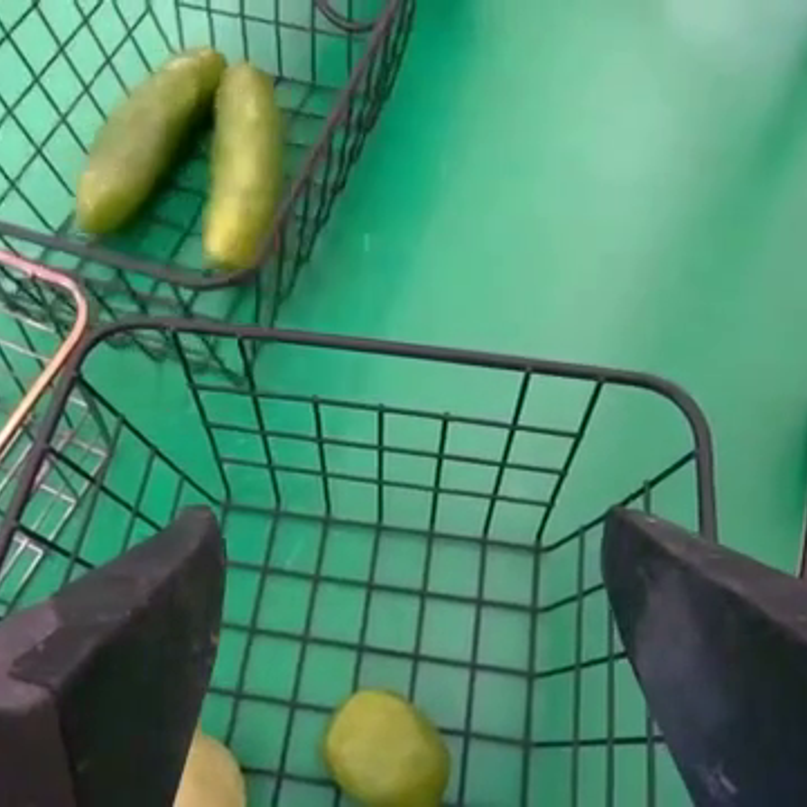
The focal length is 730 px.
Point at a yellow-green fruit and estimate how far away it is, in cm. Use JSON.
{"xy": [386, 754], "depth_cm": 28.5}
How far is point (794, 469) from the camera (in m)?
0.356
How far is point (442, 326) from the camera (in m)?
0.402
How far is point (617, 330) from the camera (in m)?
0.396
